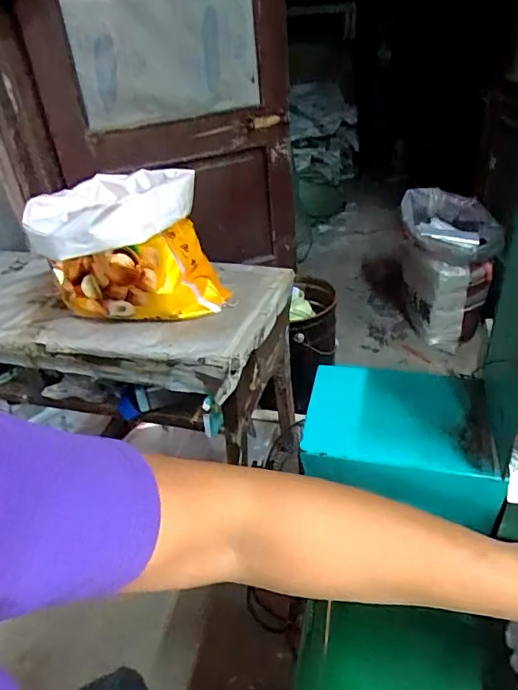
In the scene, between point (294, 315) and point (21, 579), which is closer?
point (21, 579)

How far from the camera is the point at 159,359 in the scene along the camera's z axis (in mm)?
933

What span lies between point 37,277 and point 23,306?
13.6cm

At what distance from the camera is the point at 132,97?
1.42m

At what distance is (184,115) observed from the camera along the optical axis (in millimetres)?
1477

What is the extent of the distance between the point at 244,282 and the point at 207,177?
692 millimetres

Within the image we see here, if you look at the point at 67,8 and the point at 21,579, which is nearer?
the point at 21,579

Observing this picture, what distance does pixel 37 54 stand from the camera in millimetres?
1273

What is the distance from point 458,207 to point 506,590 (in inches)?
65.35

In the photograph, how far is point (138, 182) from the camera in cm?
106.4

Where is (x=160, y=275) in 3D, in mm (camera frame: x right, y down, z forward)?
(-185, -130, 951)

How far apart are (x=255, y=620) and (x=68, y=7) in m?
1.49

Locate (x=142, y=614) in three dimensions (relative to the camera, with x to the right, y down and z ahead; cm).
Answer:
(-23.9, 55.6, 104.5)

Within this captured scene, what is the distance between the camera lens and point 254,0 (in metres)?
1.56

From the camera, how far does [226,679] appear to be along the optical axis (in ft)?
3.17

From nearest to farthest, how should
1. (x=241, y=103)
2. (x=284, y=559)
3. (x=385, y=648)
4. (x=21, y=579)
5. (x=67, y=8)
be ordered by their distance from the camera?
(x=21, y=579) → (x=284, y=559) → (x=385, y=648) → (x=67, y=8) → (x=241, y=103)

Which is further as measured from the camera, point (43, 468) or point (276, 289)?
point (276, 289)

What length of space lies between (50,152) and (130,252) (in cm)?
66.8

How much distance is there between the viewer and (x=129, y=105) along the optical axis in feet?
4.66

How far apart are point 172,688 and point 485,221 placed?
5.003 ft

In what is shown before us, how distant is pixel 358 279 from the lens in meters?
2.07

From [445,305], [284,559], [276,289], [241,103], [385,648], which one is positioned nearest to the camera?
[284,559]

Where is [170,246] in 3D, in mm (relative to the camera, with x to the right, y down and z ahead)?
(-172, -193, 990)
